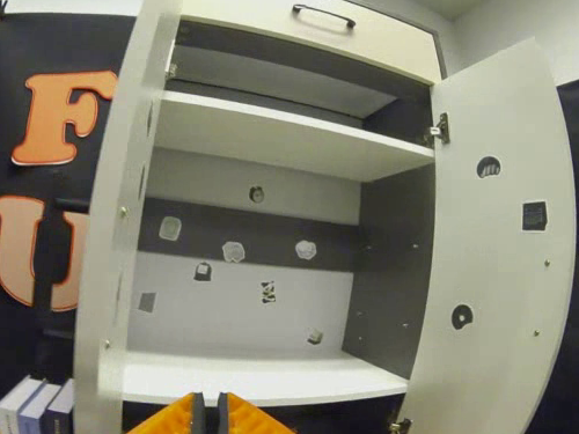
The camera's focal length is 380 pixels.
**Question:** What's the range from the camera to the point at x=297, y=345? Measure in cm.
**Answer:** Roughly 31.4 centimeters.

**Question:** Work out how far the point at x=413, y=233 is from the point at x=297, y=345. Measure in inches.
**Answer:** Around 6.0 inches.

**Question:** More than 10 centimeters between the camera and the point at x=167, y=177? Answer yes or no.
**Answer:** Yes.

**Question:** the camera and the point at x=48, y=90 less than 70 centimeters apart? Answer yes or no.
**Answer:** Yes.

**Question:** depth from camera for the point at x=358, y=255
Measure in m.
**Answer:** Maybe 0.327 meters.

